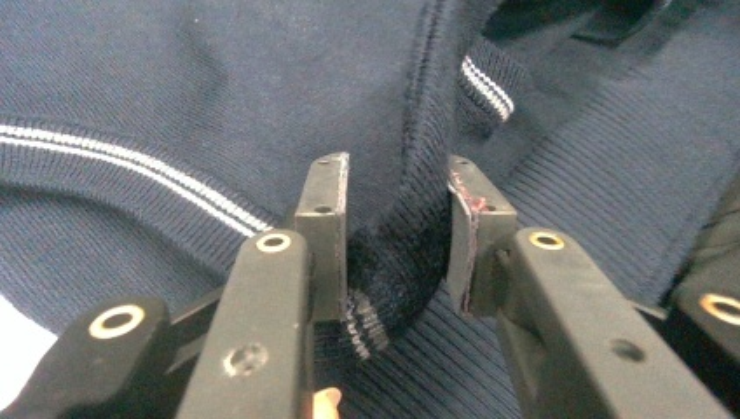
Quick one: depth of the spot at (721, 145)?
180mm

Quick one: depth of the spot at (409, 355)?
107mm

Quick one: depth of the spot at (133, 201)?
137mm

Quick one: depth of the spot at (683, 330)?
62mm

Quick one: depth of the spot at (561, 53)?
203mm

Quick one: depth of the spot at (634, 241)?
149mm

For the log: distance between the spot at (267, 27) and the spot at (409, 355)?
176mm

